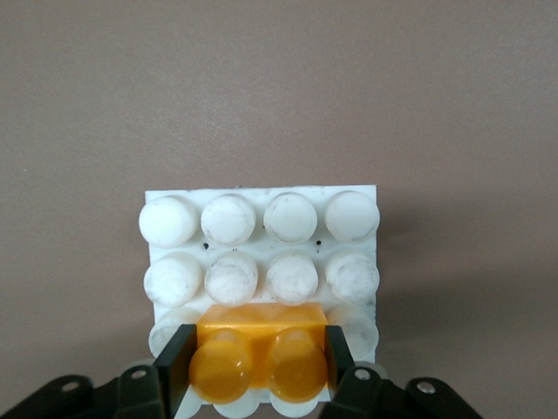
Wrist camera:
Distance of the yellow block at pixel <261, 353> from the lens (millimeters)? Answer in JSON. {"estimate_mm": 148}
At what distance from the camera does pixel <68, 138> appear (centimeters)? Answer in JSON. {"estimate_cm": 18.5}
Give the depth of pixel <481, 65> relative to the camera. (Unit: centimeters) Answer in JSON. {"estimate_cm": 18.0}
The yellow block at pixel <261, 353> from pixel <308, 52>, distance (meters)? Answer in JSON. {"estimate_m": 0.152}
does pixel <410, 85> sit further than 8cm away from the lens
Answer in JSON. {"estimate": true}
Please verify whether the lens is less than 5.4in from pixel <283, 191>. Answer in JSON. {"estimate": false}
